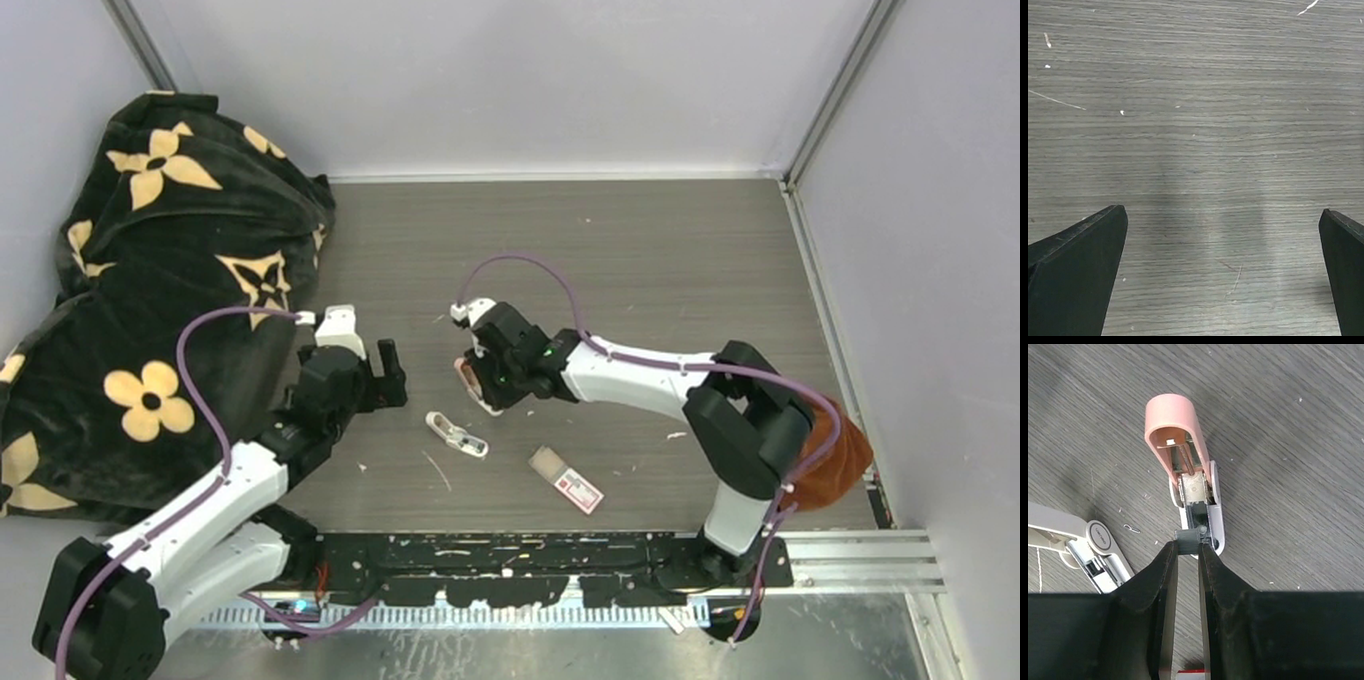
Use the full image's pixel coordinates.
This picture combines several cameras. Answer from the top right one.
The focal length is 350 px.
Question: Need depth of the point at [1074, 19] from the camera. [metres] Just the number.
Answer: 0.239

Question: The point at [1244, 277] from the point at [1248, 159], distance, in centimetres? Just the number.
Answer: 7.9

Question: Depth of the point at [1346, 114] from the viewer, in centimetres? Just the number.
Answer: 24.4

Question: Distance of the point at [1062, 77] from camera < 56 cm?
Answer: yes

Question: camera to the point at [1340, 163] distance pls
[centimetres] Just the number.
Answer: 23.9

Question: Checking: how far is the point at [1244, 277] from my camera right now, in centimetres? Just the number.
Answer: 22.4

